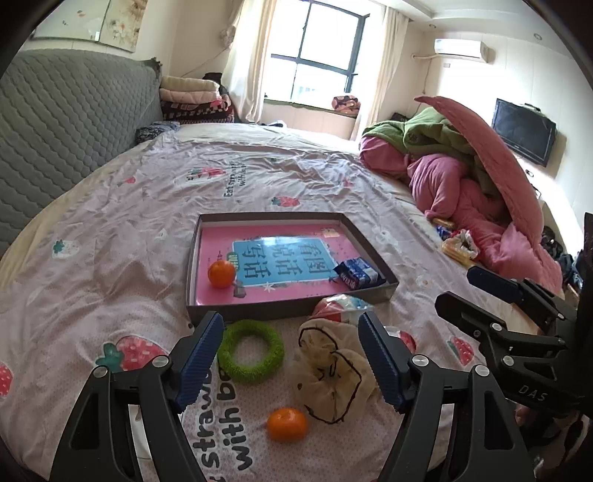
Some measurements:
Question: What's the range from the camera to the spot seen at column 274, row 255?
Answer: 38.3 centimeters.

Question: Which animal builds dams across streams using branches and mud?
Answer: The beaver.

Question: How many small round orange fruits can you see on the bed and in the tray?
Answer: There are two small orange fruits.

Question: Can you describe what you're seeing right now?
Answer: I see a bedroom with a strawberry-patterned sheet on the bed, where a tray and several small items lie in front of my grippers, with bundled bedding and a bright window beyond.

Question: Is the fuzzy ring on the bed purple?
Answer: No, it's green.

